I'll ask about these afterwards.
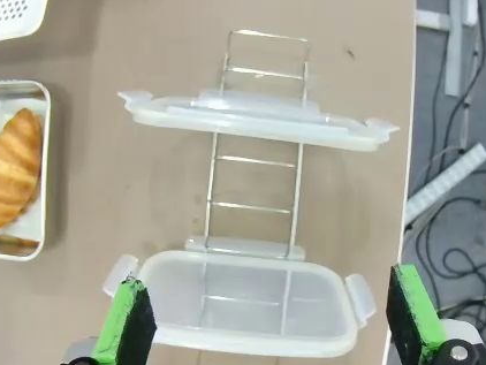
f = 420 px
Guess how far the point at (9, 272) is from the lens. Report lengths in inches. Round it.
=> From the lens, the point at (9, 272) is about 18 inches away.
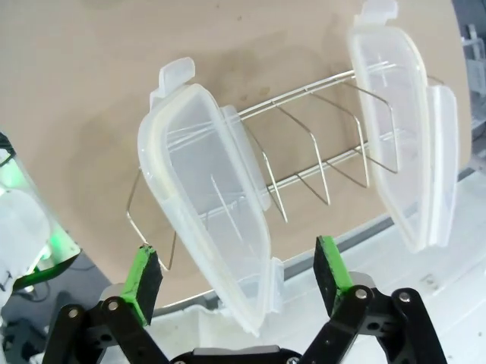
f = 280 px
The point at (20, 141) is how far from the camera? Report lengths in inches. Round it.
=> The estimated depth of the point at (20, 141) from the camera is 10 inches.
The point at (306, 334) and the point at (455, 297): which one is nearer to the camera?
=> The nearer to the camera, of the point at (306, 334) and the point at (455, 297), is the point at (455, 297).
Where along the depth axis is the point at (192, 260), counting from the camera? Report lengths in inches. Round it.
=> The point at (192, 260) sits 14 inches from the camera.
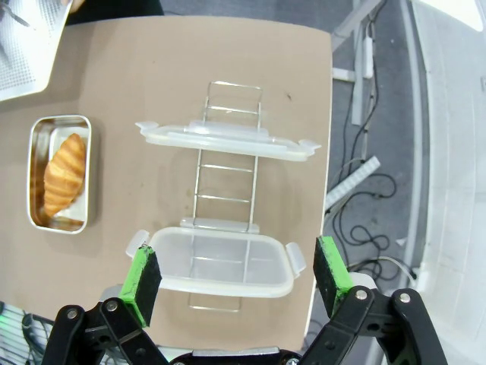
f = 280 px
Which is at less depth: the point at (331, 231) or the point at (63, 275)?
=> Of the point at (331, 231) and the point at (63, 275), the shallower in depth is the point at (63, 275).
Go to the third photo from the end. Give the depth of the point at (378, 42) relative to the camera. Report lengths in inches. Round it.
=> From the lens, the point at (378, 42) is about 17 inches away.
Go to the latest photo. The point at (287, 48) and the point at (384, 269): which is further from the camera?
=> Measured from the camera, the farther of the point at (287, 48) and the point at (384, 269) is the point at (384, 269).
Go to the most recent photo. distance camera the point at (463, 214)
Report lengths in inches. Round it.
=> The depth of the point at (463, 214) is 48 inches.
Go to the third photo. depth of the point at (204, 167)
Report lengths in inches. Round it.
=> The point at (204, 167) lies at roughly 17 inches from the camera.
